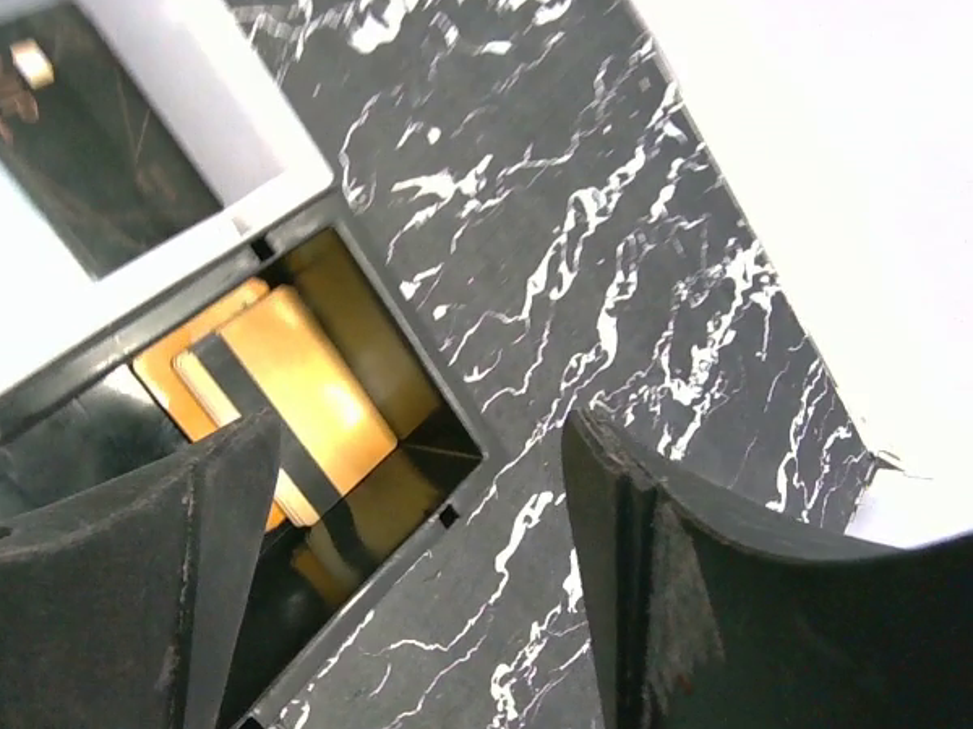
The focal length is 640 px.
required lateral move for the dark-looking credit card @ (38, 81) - left
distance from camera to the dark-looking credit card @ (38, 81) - 9in
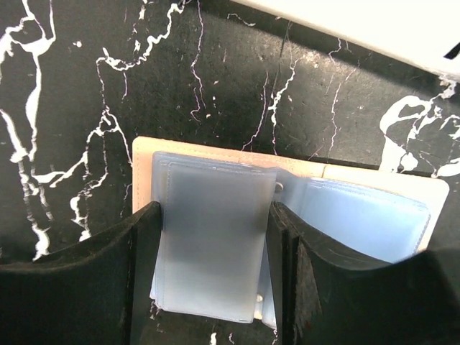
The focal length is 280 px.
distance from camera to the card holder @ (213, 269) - 6in
